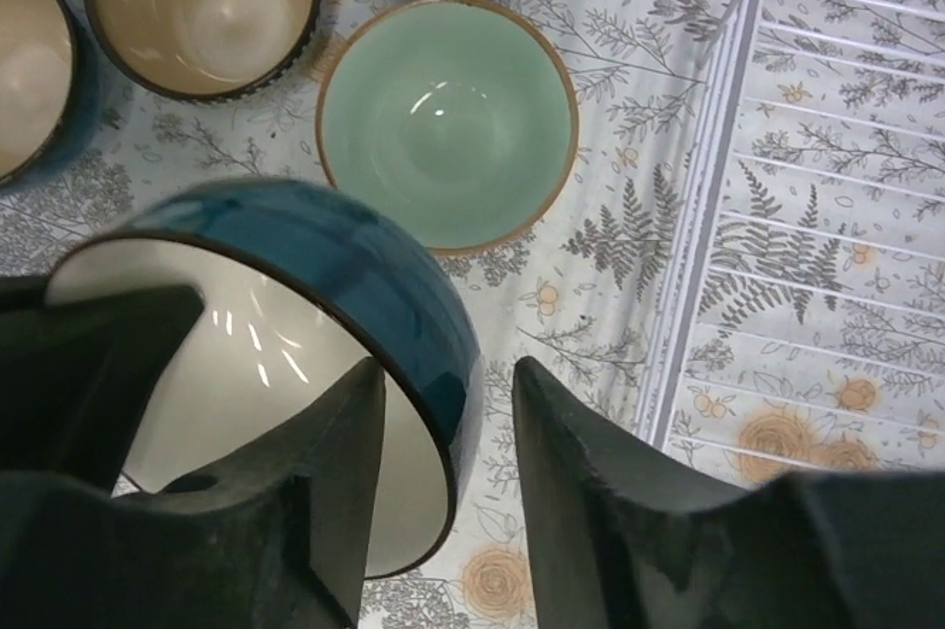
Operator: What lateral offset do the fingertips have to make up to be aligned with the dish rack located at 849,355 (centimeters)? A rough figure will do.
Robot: Roughly 22 cm to the right.
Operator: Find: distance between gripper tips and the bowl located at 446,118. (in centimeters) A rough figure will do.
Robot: My estimate: 22 cm.
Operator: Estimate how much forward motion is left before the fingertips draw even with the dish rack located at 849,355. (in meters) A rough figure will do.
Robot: 0.11 m.
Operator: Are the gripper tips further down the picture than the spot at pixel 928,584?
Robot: No.
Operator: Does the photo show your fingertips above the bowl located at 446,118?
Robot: No.
